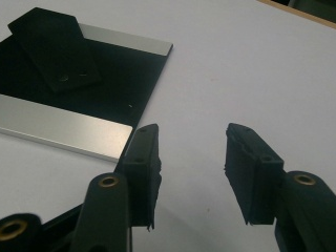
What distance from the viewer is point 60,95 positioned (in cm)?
18.9

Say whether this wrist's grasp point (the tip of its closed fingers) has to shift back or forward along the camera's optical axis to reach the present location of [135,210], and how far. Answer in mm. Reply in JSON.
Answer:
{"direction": "back", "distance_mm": 39}

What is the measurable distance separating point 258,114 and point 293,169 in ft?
0.186

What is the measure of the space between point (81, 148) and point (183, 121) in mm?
79

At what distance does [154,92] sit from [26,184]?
0.390ft

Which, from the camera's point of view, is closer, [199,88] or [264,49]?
[199,88]

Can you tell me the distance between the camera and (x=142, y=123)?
0.180m

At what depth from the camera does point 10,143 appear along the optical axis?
6.16 inches

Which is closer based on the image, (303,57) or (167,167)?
(167,167)

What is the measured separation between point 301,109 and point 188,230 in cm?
16.0

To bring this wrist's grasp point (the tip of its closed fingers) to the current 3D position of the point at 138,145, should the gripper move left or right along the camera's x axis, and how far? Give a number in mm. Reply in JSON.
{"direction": "left", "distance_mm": 23}

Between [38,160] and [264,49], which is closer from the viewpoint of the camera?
[38,160]

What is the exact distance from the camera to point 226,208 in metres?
0.142

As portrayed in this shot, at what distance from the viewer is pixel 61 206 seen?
0.132 metres

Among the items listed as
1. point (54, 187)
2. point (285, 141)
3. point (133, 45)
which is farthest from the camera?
point (133, 45)

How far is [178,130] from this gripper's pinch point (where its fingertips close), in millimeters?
67

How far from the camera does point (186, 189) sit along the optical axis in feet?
0.483

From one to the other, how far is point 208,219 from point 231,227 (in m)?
0.014

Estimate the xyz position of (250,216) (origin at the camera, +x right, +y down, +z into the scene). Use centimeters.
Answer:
(2.7, 3.0, 7.4)

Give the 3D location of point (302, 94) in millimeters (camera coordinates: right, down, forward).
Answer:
(138, -33, 228)

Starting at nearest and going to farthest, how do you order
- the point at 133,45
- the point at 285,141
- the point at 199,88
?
the point at 285,141 → the point at 199,88 → the point at 133,45

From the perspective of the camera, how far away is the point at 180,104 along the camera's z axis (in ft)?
0.649

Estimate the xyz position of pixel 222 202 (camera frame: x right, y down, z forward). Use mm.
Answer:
(34, 48, 144)

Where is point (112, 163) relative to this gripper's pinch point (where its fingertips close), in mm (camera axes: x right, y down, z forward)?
(-49, 19, 43)

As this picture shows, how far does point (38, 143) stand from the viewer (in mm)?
159

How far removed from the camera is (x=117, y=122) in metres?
0.177
